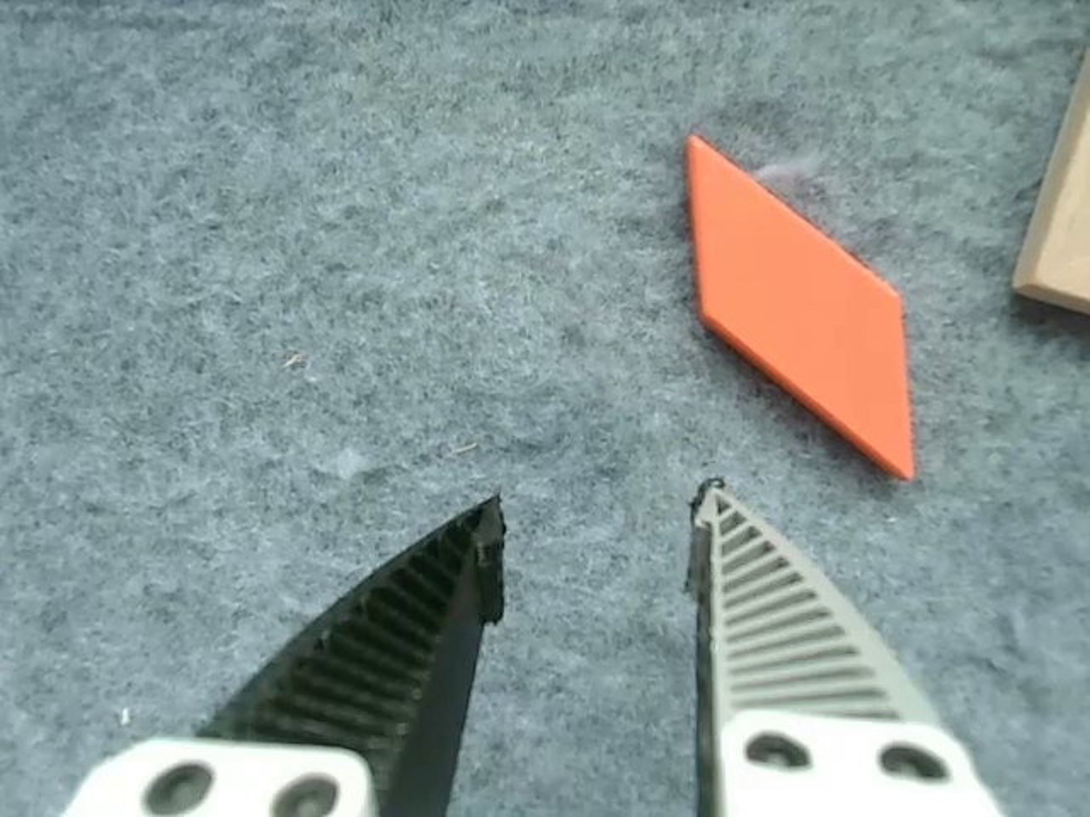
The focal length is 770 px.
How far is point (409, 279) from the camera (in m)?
0.157
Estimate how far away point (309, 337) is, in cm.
16.0
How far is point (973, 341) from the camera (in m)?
0.147
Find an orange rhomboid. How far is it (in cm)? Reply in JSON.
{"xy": [799, 305], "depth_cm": 14.1}
